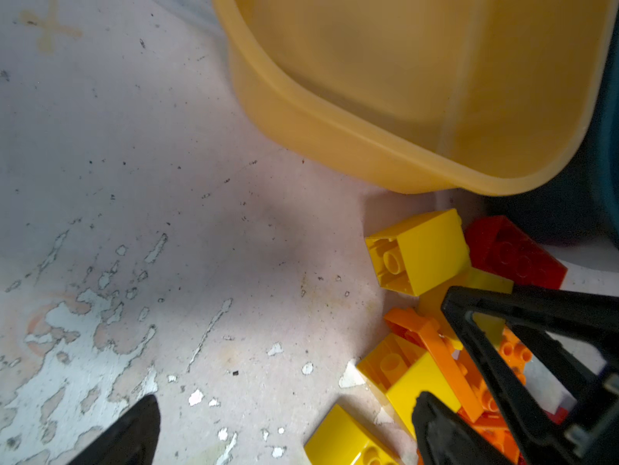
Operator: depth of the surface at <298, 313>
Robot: 150 millimeters
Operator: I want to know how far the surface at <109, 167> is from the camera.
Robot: 122 millimeters
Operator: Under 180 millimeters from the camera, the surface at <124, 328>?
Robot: Yes
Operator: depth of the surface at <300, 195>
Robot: 152 millimeters
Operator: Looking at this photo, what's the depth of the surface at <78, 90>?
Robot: 119 millimeters
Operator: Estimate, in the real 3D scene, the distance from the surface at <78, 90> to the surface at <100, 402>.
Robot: 142 millimeters
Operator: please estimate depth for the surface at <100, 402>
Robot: 115 millimeters
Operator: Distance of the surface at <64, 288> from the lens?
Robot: 112 millimeters
